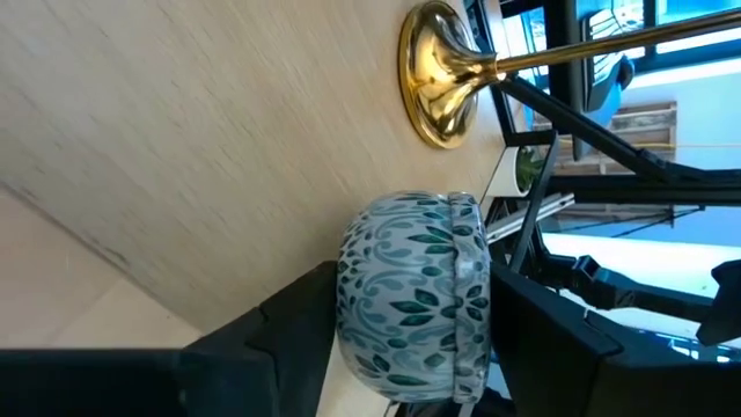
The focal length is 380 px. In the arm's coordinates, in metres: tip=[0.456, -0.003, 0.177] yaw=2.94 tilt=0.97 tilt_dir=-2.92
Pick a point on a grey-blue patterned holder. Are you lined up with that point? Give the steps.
Grey-blue patterned holder: pixel (412, 294)
Where the gripper would land, going straight down: (327, 267)
Offset right in the picture ~ -0.022 m (measured in the arm's xy plane; from this camera angle, the point appears right of the landing spot)
Offset up in the picture ~ 0.001 m
Picture right, in the arm's axes = (cos(yaw), sin(yaw)) = (cos(2.94), sin(2.94)) = (-0.980, 0.200)
Picture up, in the arm's axes = (-sin(yaw), cos(yaw)) = (-0.200, -0.980)
Move = offset right * picture right + offset up * picture up = -0.022 * (-0.980, 0.200) + 0.001 * (-0.200, -0.980) = (0.021, -0.005) m
Goal = tip + move = (0.456, -0.003) + (0.021, -0.005) = (0.477, -0.008) m
Distance to move = sqrt(0.021**2 + (-0.005)**2) = 0.022 m
Lined up (within 0.02 m)? 0.022 >= 0.02, so no
